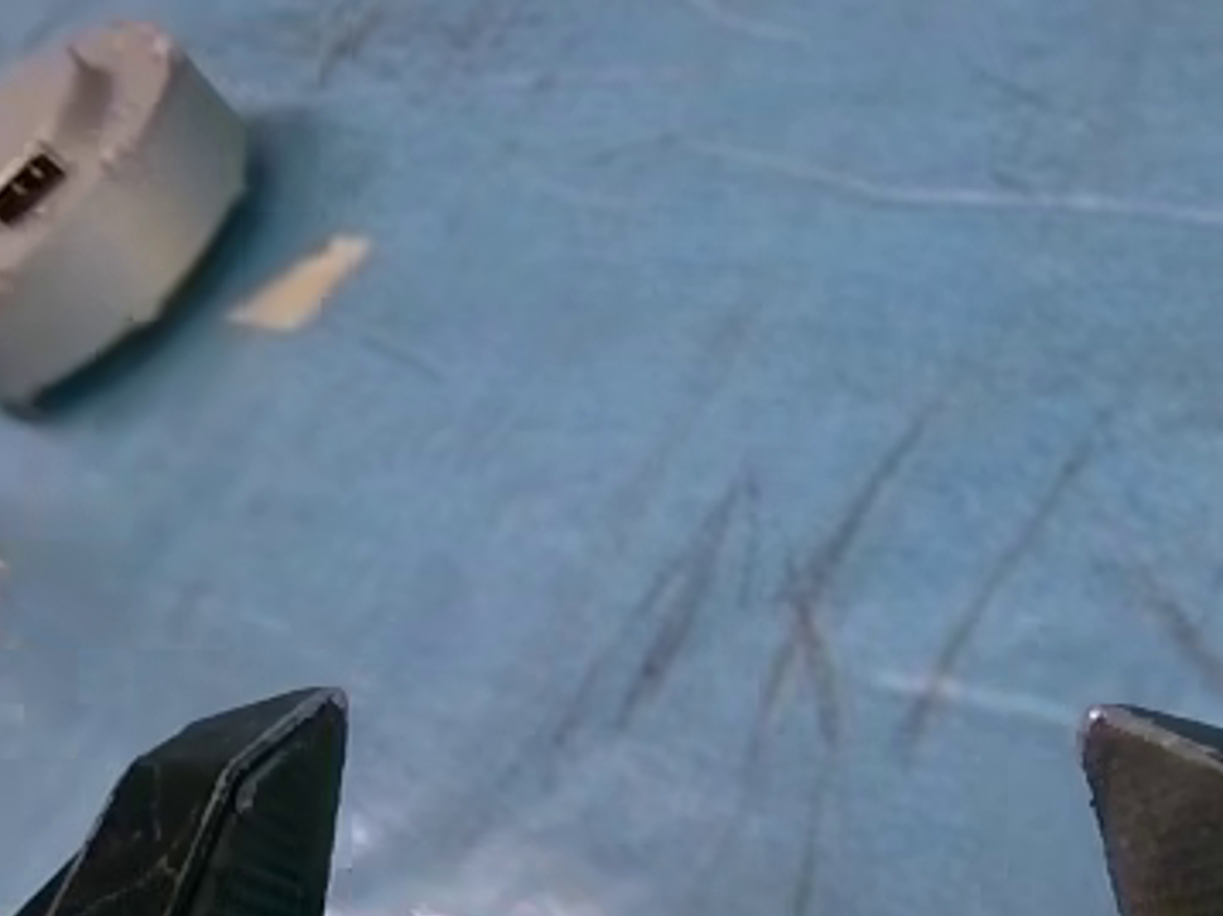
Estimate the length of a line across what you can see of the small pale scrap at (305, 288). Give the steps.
True size ~ 2.9 cm
Edge pixels: (253, 326), (371, 243)
Size in the image = sqrt((371 - 253)**2 + (326 - 243)**2) = 144 px
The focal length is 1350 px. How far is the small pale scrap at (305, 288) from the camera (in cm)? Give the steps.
Depth = focal length * true size / size in the image = 1350 * 2.9 / 144 = 27.2 cm
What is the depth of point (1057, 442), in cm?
16.2
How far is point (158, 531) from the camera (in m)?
0.249
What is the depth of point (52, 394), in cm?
29.5
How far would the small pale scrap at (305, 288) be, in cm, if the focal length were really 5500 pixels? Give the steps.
Depth = focal length * true size / size in the image = 5500 * 2.9 / 144 = 110.8 cm
